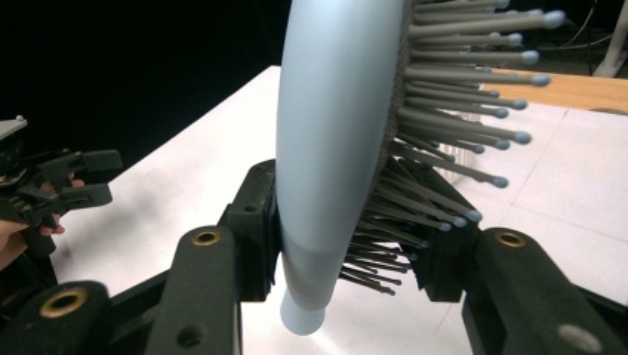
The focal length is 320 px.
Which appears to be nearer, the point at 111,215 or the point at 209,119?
the point at 111,215

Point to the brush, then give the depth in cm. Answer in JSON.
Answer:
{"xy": [326, 148], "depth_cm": 5.8}

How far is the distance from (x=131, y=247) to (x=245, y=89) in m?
0.36

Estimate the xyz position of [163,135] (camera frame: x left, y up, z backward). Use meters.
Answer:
(0.546, 0.153, -1.172)

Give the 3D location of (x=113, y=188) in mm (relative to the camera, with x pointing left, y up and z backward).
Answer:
(318, -18, -508)

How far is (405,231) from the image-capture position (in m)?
0.09

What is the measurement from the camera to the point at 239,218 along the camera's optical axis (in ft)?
0.25

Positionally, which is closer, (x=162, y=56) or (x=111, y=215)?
(x=111, y=215)

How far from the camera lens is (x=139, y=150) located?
1.12 metres

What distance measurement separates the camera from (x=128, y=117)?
1063 mm

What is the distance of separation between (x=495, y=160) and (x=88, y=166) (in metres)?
0.48

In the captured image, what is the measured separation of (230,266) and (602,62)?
182.6 centimetres

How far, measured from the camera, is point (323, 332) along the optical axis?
9.86 inches

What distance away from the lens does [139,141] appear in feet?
3.65

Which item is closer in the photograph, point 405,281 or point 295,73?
point 295,73

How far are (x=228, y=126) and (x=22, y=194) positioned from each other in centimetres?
28.7

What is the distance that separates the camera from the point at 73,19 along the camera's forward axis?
2.920 feet

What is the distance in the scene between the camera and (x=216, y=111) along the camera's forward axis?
597mm
